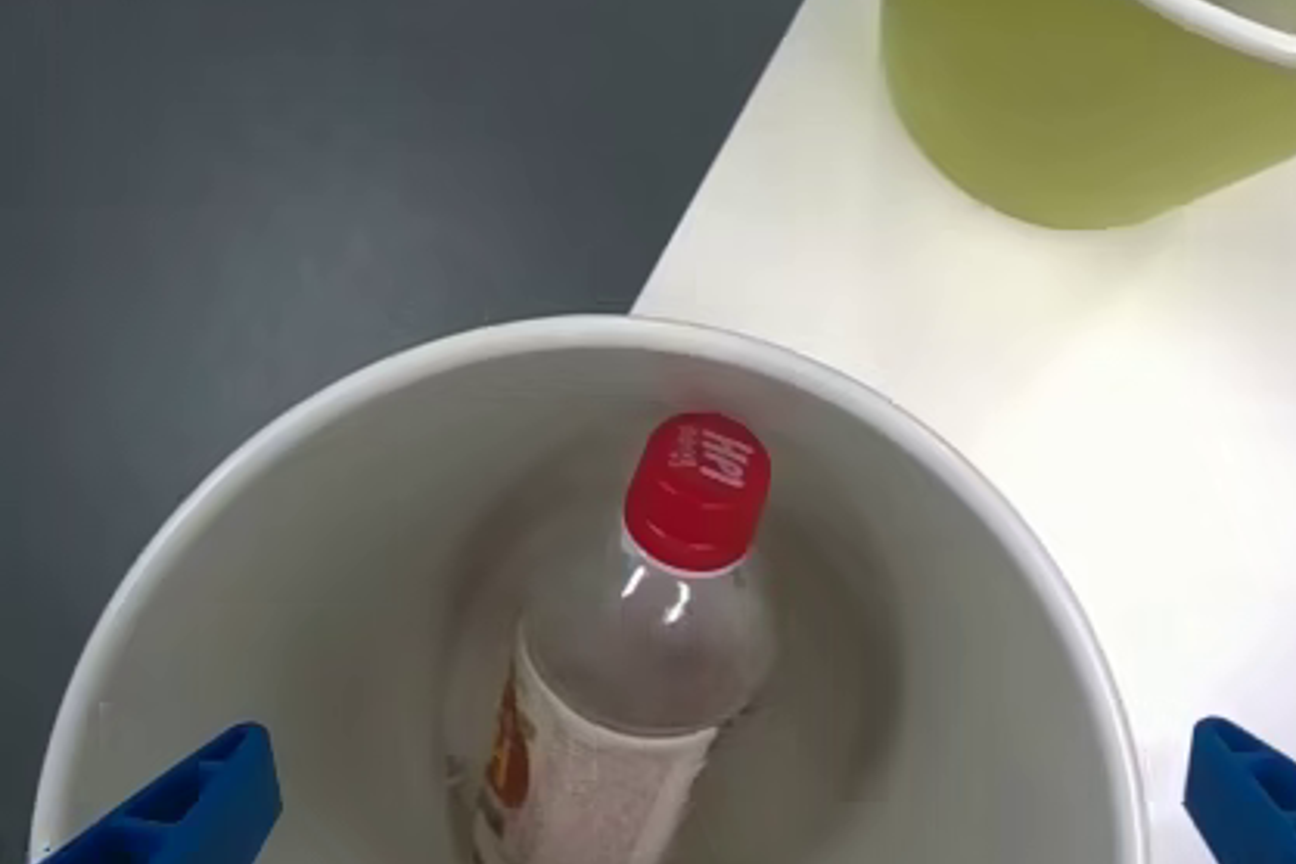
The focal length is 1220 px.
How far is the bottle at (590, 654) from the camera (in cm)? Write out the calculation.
Physical span: about 6.0 cm
Edges: (519, 617), (722, 725)
Span in the image = sqrt((722 - 519)^2 + (725 - 617)^2) = 230 px
Depth = focal length * physical span / span in the image = 1220 * 6.0 / 230 = 31.8 cm
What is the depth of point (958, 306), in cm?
47.9
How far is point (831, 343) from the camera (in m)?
0.47
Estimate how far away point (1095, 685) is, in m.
0.23
